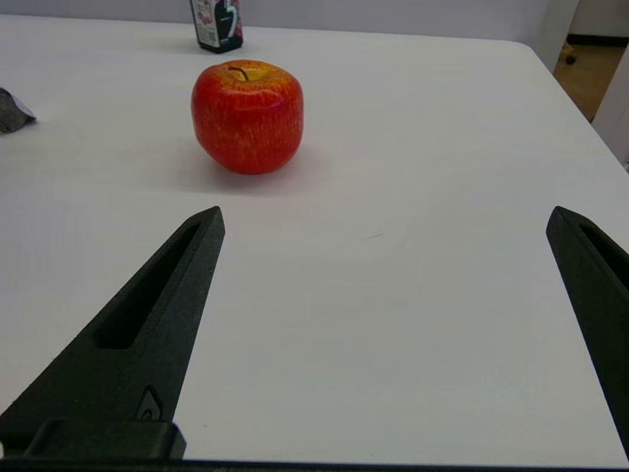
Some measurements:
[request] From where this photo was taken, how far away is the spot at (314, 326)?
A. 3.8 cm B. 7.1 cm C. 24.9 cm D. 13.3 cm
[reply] C
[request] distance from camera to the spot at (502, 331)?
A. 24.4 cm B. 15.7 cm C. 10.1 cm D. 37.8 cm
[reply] A
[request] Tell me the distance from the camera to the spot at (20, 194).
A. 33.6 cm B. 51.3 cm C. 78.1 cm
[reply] A
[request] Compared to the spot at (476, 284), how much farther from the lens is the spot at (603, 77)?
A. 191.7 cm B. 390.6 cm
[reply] A
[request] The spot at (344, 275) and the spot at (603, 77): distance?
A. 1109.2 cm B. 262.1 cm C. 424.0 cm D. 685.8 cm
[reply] B
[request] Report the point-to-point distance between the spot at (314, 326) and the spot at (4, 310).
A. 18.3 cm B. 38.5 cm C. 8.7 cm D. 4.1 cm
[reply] A
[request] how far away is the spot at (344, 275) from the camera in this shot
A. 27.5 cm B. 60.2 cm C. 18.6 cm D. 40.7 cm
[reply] A
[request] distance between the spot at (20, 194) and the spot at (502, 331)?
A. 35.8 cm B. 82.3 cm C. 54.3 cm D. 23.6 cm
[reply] A
